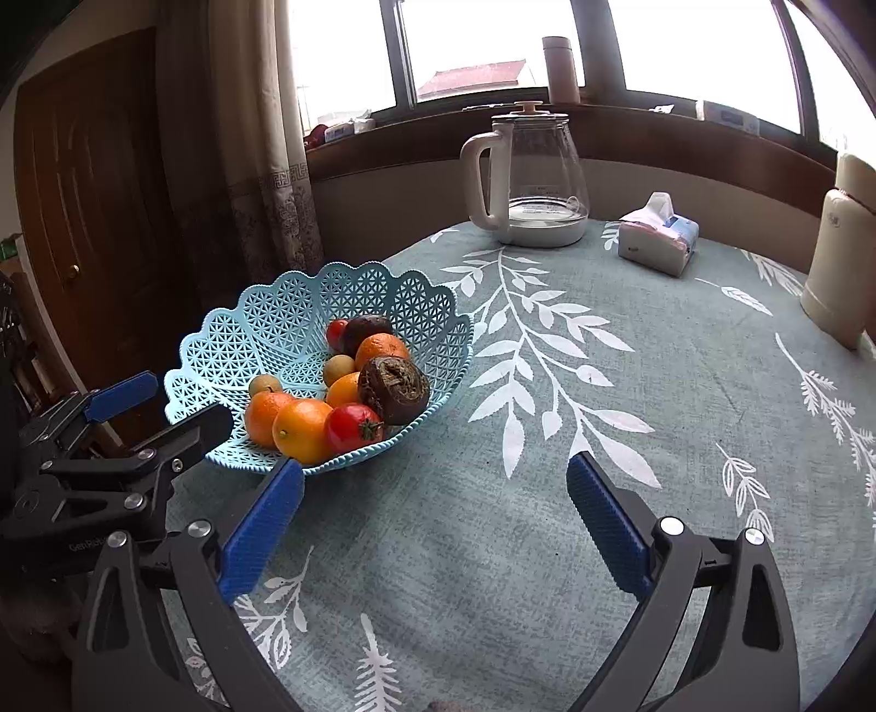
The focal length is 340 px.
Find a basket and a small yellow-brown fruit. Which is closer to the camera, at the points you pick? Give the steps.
Basket: pixel (275, 329), depth ≈ 27.6 cm
Small yellow-brown fruit: pixel (339, 364), depth ≈ 23.1 cm
Comparison: 23.1 < 27.6
Closer to the camera: small yellow-brown fruit
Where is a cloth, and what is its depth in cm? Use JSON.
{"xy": [442, 567], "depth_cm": 13.8}
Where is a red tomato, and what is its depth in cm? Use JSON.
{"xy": [354, 426], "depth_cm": 15.3}
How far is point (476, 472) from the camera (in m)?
0.179
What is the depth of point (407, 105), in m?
0.731
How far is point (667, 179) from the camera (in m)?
0.456
